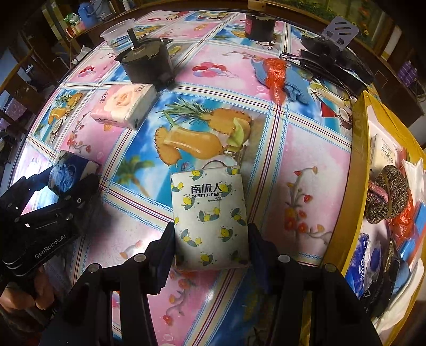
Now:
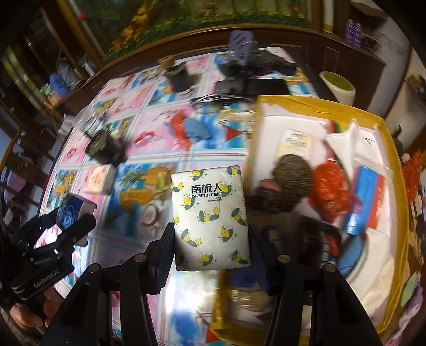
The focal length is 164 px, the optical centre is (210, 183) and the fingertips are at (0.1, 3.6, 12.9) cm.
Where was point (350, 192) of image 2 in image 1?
[413, 222]
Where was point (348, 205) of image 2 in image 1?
[411, 233]
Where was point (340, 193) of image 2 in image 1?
[410, 220]
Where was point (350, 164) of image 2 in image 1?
[415, 197]
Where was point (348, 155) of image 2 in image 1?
[415, 188]
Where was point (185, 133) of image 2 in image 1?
[283, 84]
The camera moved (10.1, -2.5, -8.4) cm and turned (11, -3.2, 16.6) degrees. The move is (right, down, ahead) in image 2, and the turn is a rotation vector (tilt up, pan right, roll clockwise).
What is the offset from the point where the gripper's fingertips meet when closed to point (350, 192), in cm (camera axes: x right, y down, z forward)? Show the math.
In image 1: (413, 222)
Lens distortion: too large to triangulate
Depth by eye ~ 13.5 cm
Right of the camera ~ 15.9 cm
Down from the camera ~ 1.0 cm
Offset = (right, down, depth) - fingertips = (15.9, 1.0, 13.5) - (0.1, 3.6, 12.9) = (15.8, -2.6, 0.6) cm
Would closing now pinch that exact spot? no
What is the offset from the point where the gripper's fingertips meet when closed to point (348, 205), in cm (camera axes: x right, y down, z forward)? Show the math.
In image 1: (411, 233)
Lens distortion: too large to triangulate
Depth by eye ~ 13.1 cm
Right of the camera ~ 15.3 cm
Down from the camera ~ 2.3 cm
Offset = (right, down, depth) - fingertips = (15.3, 2.3, 13.1) - (0.1, 3.6, 12.9) = (15.2, -1.3, 0.2) cm
Would closing now pinch that exact spot? no
